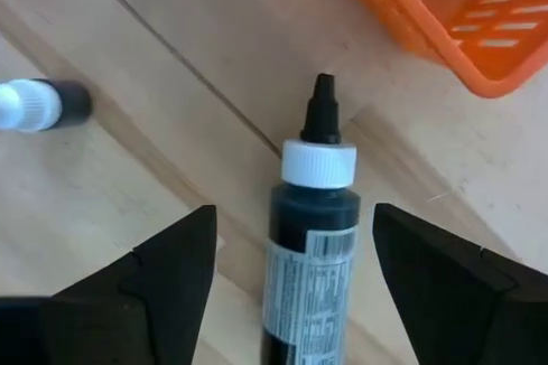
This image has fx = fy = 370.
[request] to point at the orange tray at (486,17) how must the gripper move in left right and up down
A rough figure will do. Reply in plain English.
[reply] Aiming the tool tip at the orange tray without moving forward requires 6 cm right and 6 cm up.
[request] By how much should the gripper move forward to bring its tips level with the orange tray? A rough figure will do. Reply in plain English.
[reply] In the pointing direction, the distance still to close between the jaws and the orange tray is 4 cm.
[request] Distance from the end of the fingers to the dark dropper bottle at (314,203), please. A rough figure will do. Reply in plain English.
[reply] The distance from the fingertips to the dark dropper bottle at (314,203) is 2 cm.
